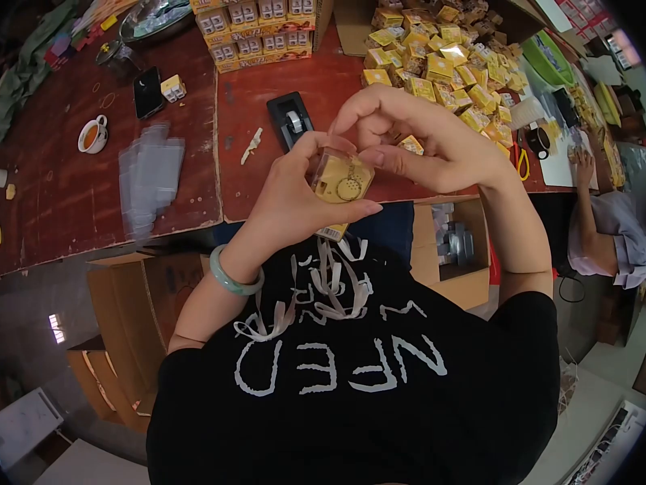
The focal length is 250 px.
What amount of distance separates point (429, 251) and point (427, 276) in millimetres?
84

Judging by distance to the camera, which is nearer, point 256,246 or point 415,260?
point 256,246

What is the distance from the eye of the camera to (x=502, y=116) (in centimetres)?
41.3

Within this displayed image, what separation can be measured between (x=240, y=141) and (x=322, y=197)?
0.277 meters

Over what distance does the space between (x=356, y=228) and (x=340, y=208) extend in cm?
30.3

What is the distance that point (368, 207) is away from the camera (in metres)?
0.233

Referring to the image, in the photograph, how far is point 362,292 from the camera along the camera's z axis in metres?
0.282

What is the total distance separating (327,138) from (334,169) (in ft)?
0.104

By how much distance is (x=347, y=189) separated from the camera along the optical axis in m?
0.235

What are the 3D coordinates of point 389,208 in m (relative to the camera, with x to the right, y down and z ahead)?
(0.144, -0.074, 0.520)

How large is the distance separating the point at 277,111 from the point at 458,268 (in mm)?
1042

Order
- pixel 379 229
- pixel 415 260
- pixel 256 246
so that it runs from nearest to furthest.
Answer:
pixel 256 246 < pixel 379 229 < pixel 415 260

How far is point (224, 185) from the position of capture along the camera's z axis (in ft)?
1.378

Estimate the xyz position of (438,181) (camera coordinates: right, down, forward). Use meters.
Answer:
(0.082, -0.043, 0.159)

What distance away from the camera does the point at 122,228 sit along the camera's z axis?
0.381 m

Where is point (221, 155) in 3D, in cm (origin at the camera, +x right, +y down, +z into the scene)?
(-18.9, -16.5, 41.9)

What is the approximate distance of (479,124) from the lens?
36.2 cm

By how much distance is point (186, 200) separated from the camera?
0.408m

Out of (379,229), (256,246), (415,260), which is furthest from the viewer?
(415,260)

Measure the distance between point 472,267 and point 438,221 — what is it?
0.921 feet

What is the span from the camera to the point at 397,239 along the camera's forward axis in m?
0.525
